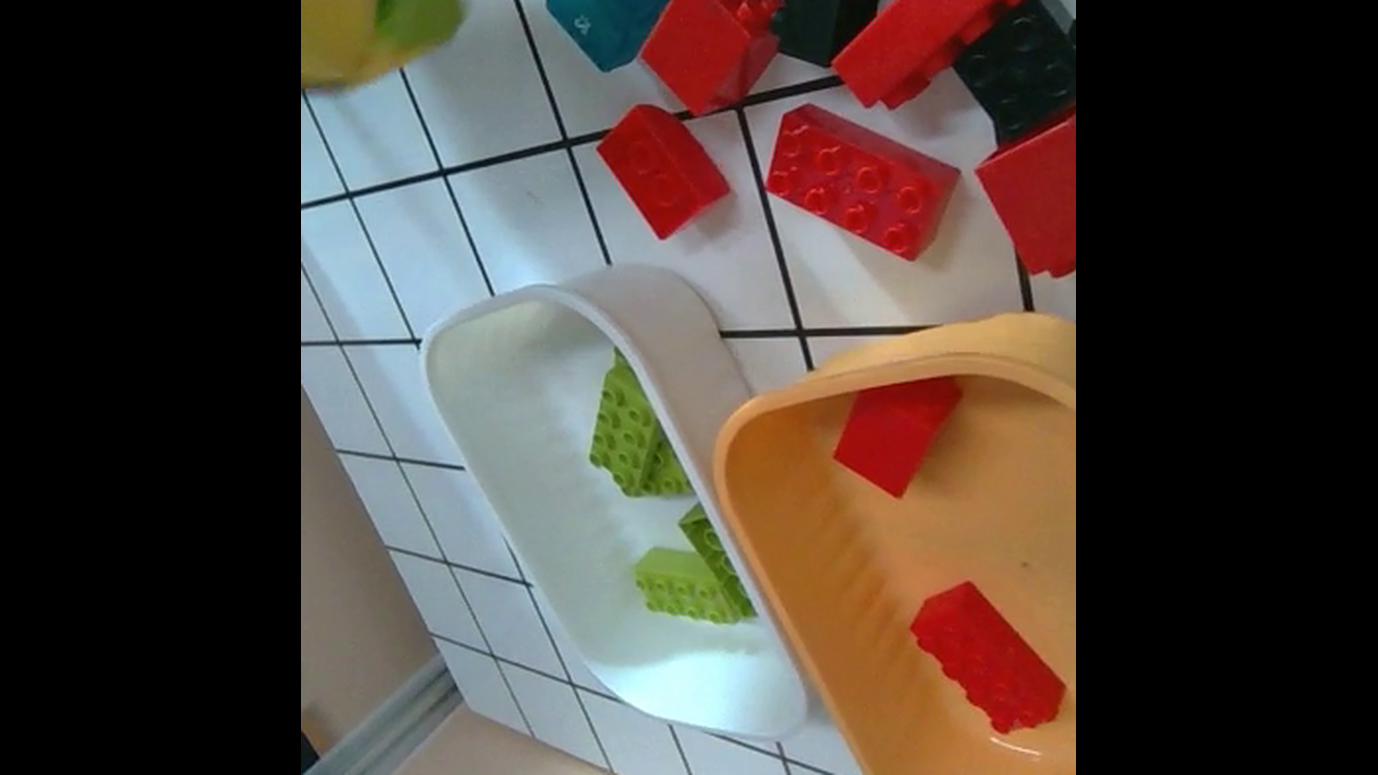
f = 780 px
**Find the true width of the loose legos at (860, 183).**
1.4 inches.

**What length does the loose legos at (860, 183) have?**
2.5 inches.

